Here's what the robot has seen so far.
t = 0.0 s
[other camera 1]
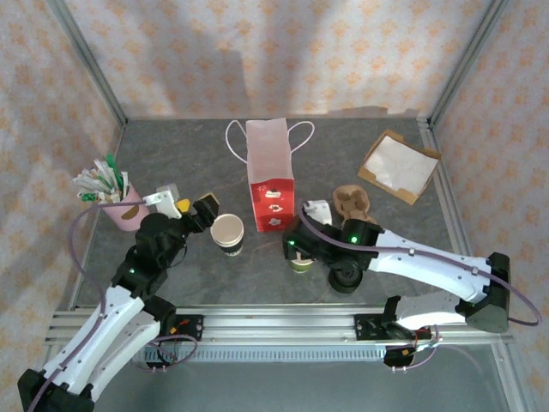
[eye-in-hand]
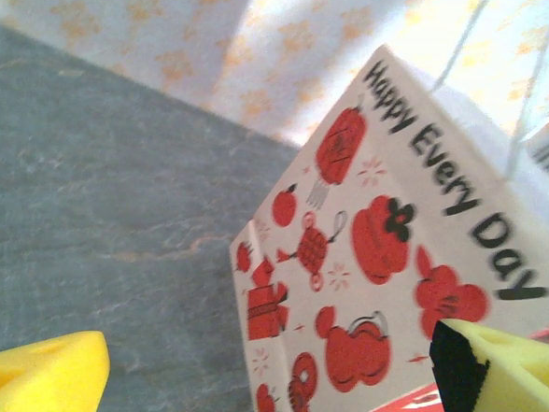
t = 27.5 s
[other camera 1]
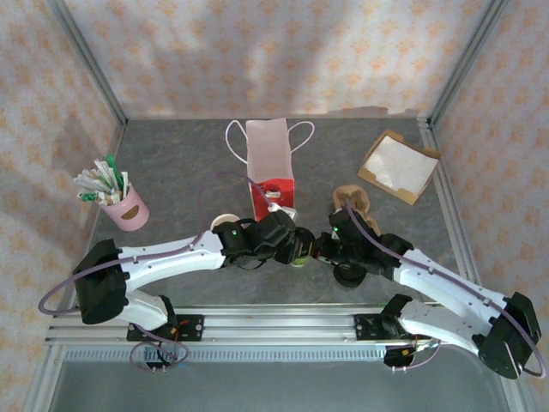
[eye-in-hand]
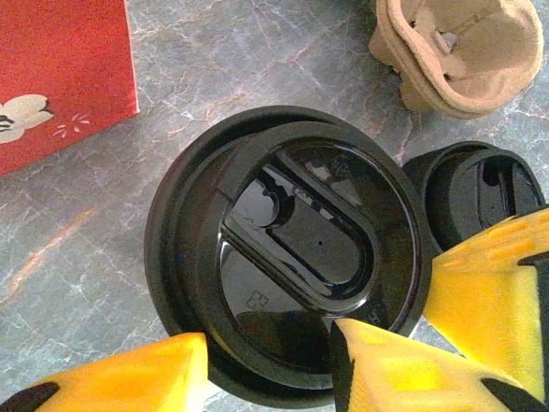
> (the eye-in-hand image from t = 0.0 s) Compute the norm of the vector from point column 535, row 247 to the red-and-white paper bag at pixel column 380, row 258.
~90 millimetres
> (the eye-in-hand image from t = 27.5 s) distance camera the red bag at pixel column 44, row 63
119 millimetres, roughly.
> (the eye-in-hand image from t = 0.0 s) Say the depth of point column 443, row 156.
Estimated at 209 millimetres.
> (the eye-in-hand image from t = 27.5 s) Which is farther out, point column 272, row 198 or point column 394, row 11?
Point column 394, row 11 is further.
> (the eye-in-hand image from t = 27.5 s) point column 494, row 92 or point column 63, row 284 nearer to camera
Looks like point column 63, row 284.
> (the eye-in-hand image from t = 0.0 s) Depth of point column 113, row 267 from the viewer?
Depth: 327 millimetres.
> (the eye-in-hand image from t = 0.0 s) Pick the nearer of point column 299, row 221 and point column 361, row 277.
It's point column 361, row 277.
